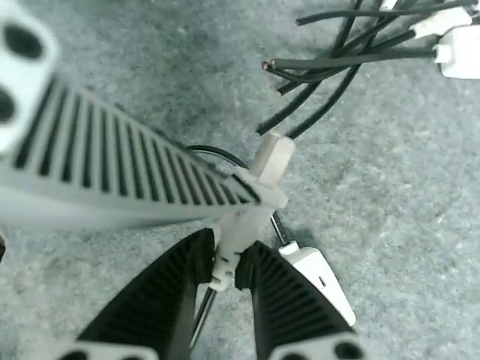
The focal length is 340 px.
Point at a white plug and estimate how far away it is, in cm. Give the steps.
Location: (457, 49)
Edges: (457, 28), (457, 77)
Apparent span = 77 - 28 = 49 px
Real span: about 3.2 cm
Distance = focal length * real span / apparent span = 340 * 3.2 / 49 = 22.2 cm
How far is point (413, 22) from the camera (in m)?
0.230
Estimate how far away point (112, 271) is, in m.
0.199
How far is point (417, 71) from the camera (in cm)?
23.0
